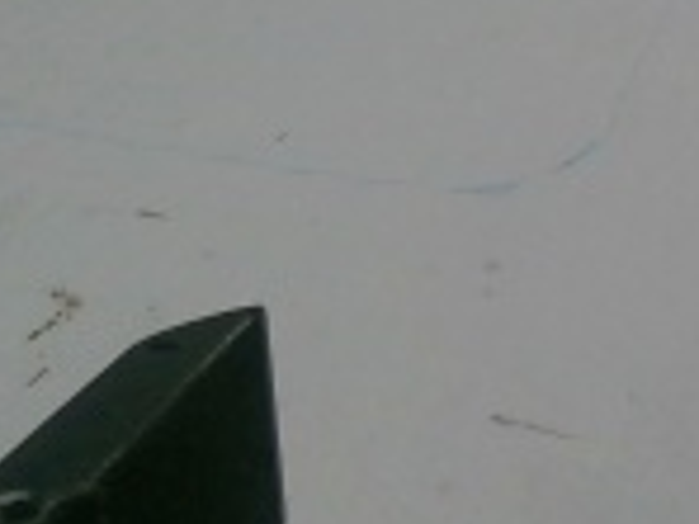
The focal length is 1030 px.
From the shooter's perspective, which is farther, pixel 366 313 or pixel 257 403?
pixel 366 313

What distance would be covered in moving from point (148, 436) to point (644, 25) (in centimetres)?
24.6

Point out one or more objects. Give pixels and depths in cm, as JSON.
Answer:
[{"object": "white mat", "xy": [521, 96], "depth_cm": 26.2}]

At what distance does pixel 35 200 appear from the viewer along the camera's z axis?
0.823 ft

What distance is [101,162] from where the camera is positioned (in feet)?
0.855

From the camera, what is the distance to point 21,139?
27.6 centimetres

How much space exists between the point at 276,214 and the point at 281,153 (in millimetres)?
27

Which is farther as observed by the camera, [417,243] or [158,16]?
[158,16]

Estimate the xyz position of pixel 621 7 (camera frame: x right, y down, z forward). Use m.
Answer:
(0.081, -0.076, 0.300)

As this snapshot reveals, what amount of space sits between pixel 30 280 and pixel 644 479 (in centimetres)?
13.2

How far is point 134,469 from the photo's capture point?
7.5 cm

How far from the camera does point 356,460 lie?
171 mm

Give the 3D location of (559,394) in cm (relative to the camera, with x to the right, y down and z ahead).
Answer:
(3.7, 2.3, 17.5)

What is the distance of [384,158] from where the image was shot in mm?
246

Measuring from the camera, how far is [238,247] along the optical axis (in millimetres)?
224

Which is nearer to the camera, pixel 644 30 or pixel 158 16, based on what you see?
pixel 644 30

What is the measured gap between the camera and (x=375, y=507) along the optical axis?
6.37 inches
